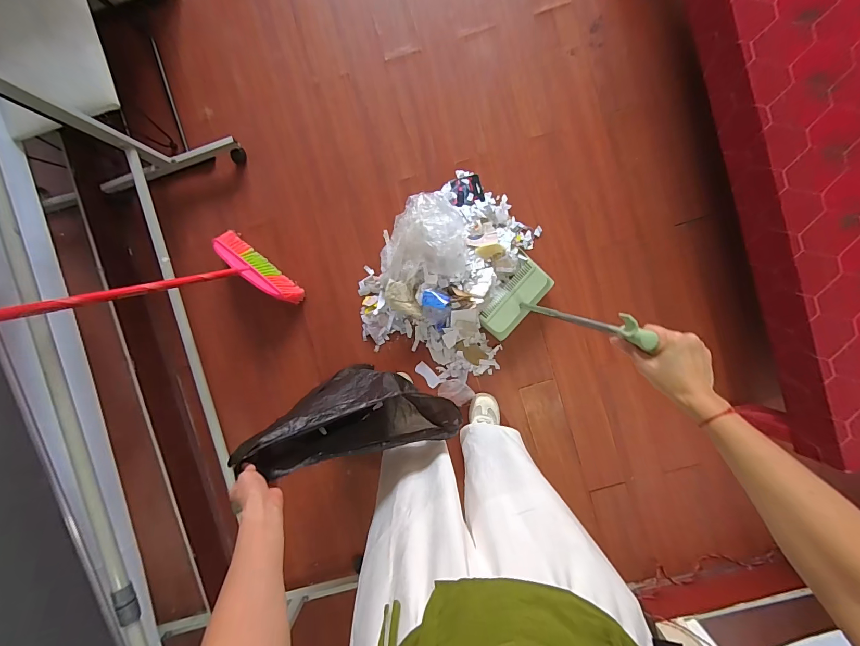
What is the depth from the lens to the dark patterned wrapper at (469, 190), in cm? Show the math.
Opposite edges: (459, 170), (470, 205)
True span parallel to the image plane ≈ 12.2 cm
Apparent span = sqrt((470 - 459)^2 + (205 - 170)^2) = 37 px
Focal length ≈ 370 px
Distance from the camera = focal length * true span / apparent span = 370 * 12.2 / 37 = 122.0 cm
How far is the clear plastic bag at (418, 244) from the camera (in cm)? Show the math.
Opposite edges: (426, 192), (426, 281)
True span parallel to the image plane ≈ 28.2 cm
Apparent span = 281 - 192 = 89 px
Distance from the camera = focal length * true span / apparent span = 370 * 28.2 / 89 = 117.2 cm
